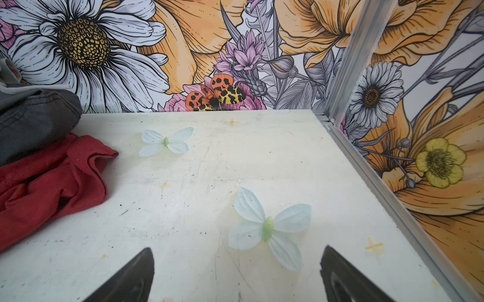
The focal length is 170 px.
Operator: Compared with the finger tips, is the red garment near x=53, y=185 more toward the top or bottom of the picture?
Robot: The red garment near x=53, y=185 is closer to the top edge than the finger tips.
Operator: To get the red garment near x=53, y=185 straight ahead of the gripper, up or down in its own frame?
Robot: For pointing at the red garment near x=53, y=185, the required vertical shift in the tool frame is down.
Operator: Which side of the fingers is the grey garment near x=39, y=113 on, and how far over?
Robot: 25.5 centimetres to the left.
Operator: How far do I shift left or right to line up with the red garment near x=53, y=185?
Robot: For the red garment near x=53, y=185: 22.8 centimetres to the left.
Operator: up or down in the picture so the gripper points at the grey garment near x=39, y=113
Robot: Nudge it up.
